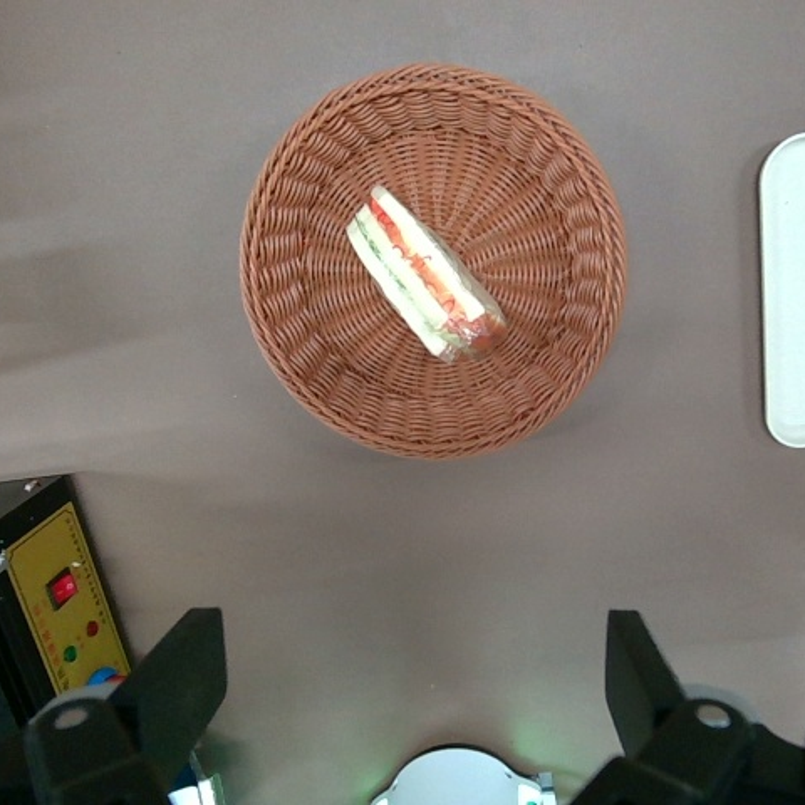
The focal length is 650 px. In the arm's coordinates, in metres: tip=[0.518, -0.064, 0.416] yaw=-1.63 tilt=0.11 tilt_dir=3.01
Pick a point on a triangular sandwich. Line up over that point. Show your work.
Triangular sandwich: at (423, 277)
Where the gripper would land: (455, 341)
Error right in the image ≈ -0.020 m
Error up in the image ≈ 0.062 m
Image right, in the arm's axes = (cos(yaw), sin(yaw)) = (cos(-1.63), sin(-1.63)) = (-0.059, -0.998)
Image up, in the arm's axes = (-sin(yaw), cos(yaw)) = (0.998, -0.059)
Move = error right × image right + error up × image up = -0.020 × (-0.059, -0.998) + 0.062 × (0.998, -0.059) = (0.063, 0.016) m
Goal = tip + move = (0.518, -0.064) + (0.063, 0.016) = (0.581, -0.048) m
Distance to move = √(0.063² + 0.016²) = 0.065 m
Already lined up (within 0.02 m)? 0.065 ≥ 0.02, so no
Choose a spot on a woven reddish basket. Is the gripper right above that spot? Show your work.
Woven reddish basket: at (287, 321)
Where the gripper would land: (455, 341)
Error right in the image ≈ -0.135 m
Error up in the image ≈ 0.024 m
Image right, in the arm's axes = (cos(yaw), sin(yaw)) = (cos(-1.63), sin(-1.63)) = (-0.059, -0.998)
Image up, in the arm's axes = (-sin(yaw), cos(yaw)) = (0.998, -0.059)
Move = error right × image right + error up × image up = -0.135 × (-0.059, -0.998) + 0.024 × (0.998, -0.059) = (0.032, 0.133) m
Goal = tip + move = (0.518, -0.064) + (0.032, 0.133) = (0.550, 0.069) m
Distance to move = √(0.032² + 0.133²) = 0.137 m
Lined up (within 0.02 m)? 0.137 ≥ 0.02, so no
